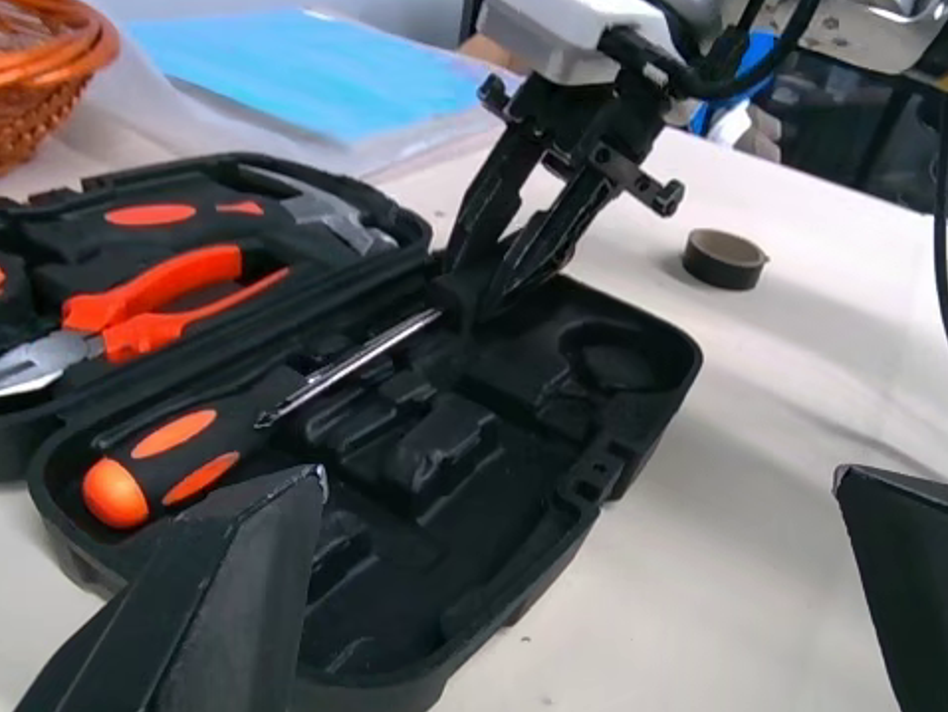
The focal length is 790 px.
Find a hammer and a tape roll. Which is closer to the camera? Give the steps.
Hammer: at (312, 211), depth ≈ 37.8 cm
Tape roll: at (726, 260), depth ≈ 46.0 cm
Depths: 37.8 < 46.0
Closer: hammer
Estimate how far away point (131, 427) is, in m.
0.240
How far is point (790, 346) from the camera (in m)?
0.425
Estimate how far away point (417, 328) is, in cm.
31.5
